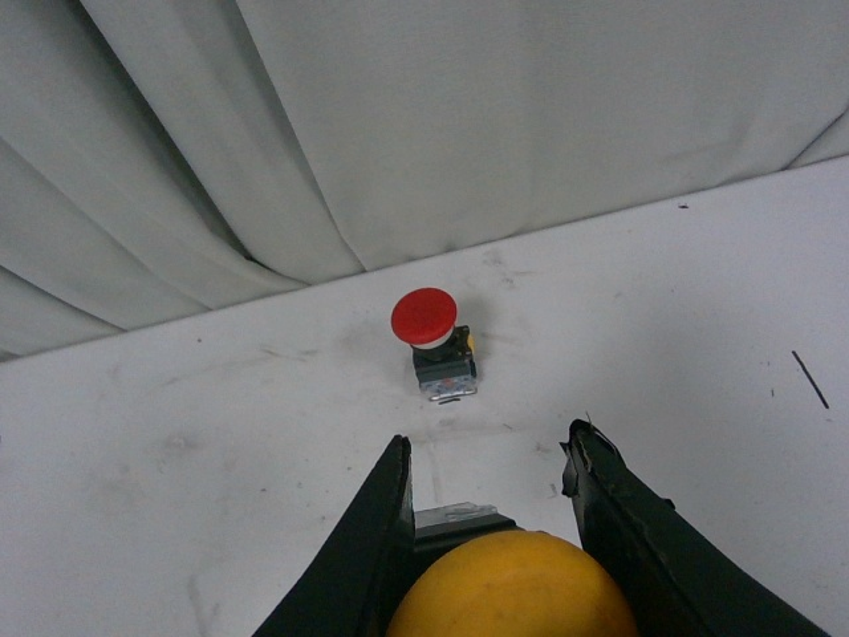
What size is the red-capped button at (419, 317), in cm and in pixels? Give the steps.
Real size ≈ 3.8 cm
Endpoints: (391, 317), (457, 317)
Apparent size = 457 - 391 = 66 px
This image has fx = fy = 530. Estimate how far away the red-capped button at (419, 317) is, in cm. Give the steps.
Depth = focal length · real size / apparent size = 530 · 3.8 / 66 = 30.5 cm
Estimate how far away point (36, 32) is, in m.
0.237
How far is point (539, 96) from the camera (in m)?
0.300
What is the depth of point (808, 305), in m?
0.325
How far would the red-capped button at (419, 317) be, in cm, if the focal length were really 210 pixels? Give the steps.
Depth = focal length · real size / apparent size = 210 · 3.8 / 66 = 12.1 cm
